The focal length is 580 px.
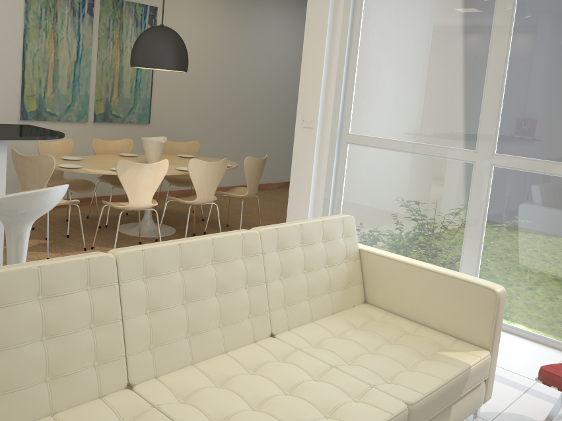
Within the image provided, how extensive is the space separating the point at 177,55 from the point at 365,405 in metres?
4.33

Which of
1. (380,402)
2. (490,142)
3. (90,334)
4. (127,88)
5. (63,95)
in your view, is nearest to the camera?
(90,334)

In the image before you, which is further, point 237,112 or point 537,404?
point 237,112

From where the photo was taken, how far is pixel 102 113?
7004 mm

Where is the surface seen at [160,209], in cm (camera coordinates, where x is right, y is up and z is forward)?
(-151, 1, 732)

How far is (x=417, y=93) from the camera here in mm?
4692

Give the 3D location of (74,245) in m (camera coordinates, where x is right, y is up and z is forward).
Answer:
(-1.94, -0.32, 5.45)

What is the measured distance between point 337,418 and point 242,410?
34cm

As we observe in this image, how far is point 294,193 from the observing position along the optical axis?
544 centimetres

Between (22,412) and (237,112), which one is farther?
(237,112)

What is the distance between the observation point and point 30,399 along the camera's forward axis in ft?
6.31

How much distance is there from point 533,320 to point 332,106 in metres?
2.33

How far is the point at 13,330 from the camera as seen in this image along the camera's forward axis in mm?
1892

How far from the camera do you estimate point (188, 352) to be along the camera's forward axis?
7.91 ft

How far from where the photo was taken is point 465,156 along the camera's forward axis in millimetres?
4472

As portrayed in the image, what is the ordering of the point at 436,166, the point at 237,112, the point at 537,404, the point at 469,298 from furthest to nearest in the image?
the point at 237,112 > the point at 436,166 > the point at 537,404 > the point at 469,298

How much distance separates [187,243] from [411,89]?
9.58 feet

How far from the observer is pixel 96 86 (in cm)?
685

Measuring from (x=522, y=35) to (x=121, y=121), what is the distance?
4.84 meters

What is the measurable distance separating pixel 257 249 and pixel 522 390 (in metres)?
1.88

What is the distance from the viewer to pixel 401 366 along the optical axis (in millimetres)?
2660

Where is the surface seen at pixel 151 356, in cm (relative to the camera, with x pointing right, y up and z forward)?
(-50, -56, 228)

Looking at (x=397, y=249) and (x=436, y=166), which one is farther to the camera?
(x=397, y=249)
